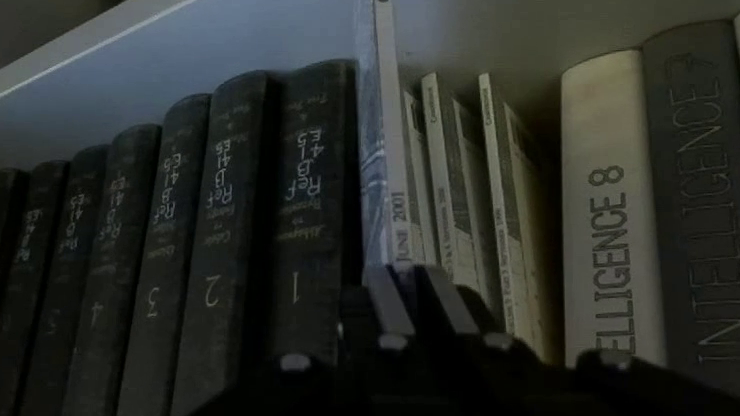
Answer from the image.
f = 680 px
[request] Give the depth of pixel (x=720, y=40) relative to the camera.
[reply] Estimated at 13.0 inches.
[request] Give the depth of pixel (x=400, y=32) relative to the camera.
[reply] Estimated at 13.7 inches.
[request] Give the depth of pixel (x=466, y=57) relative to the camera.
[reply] Estimated at 14.4 inches.
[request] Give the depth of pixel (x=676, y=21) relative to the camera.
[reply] Estimated at 13.3 inches.
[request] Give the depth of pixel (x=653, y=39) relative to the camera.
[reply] Estimated at 13.6 inches.
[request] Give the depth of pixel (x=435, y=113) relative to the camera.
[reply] Estimated at 14.1 inches.
